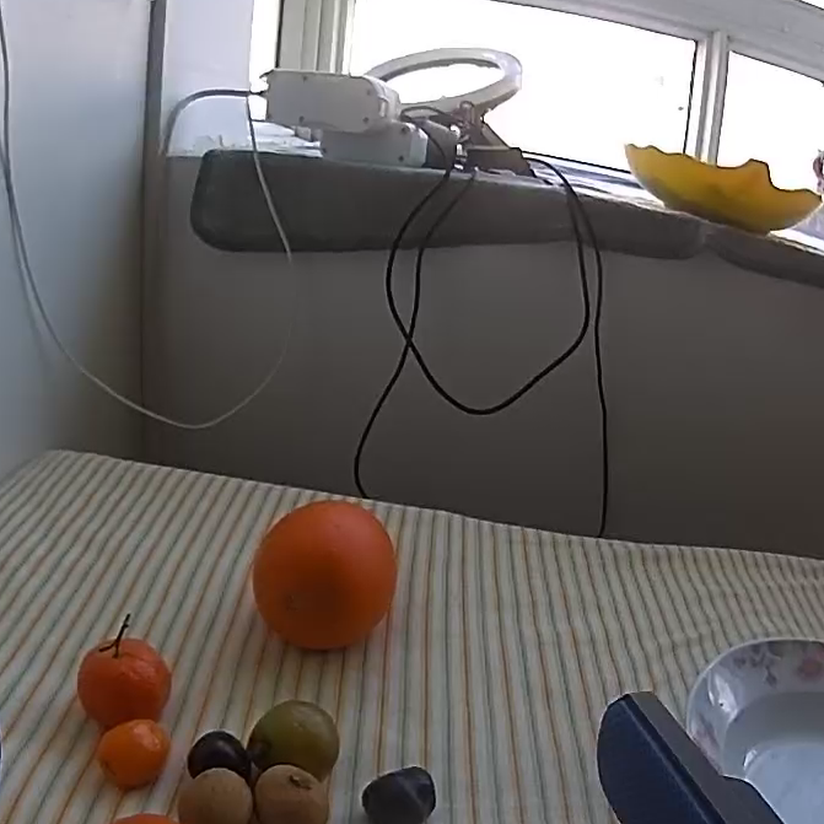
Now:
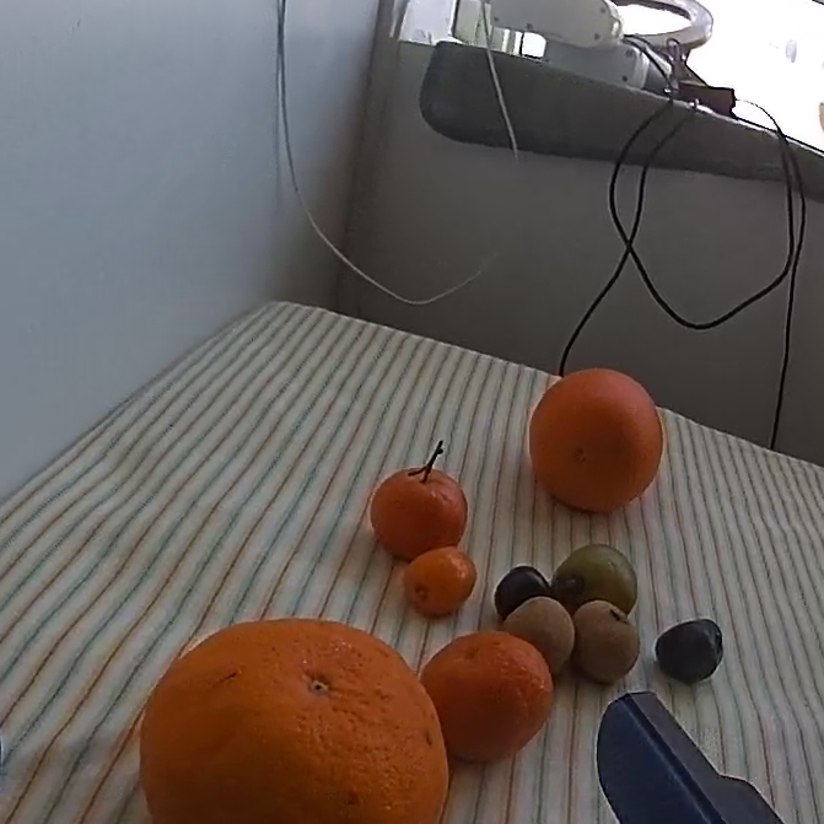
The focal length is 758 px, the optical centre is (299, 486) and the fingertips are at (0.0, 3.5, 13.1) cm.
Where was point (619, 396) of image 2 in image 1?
[333, 532]
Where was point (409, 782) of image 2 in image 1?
out of view
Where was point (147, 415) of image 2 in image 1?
out of view
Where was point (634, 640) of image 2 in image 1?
[318, 804]
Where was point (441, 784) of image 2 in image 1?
out of view
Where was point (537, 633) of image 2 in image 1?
[199, 810]
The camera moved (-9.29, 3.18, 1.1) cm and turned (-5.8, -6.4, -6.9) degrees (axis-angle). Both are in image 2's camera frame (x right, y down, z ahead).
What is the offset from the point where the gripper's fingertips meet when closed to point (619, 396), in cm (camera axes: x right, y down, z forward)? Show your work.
In image 1: (333, 532)
Lens distortion: too large to triangulate
Depth ≈ 31.3 cm
Right of the camera ≈ 14.2 cm
Down from the camera ≈ -4.0 cm
From the fingertips = (right, down, depth) - fingertips = (14.2, -4.0, 31.3) - (0.0, 3.5, 13.1) = (14.2, -7.5, 18.2) cm
Is that point where the fingertips would close? no
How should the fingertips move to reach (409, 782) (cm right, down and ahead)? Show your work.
In image 1: out of view, so can't triangulate
Depth ≈ 15.4 cm
Right of the camera ≈ 2.4 cm
Down from the camera ≈ 6.4 cm
From the fingertips = (right, down, depth) - fingertips = (2.4, 6.4, 15.4) - (0.0, 3.5, 13.1) = (2.4, 2.9, 2.3) cm
Is that point where the fingertips would close? no
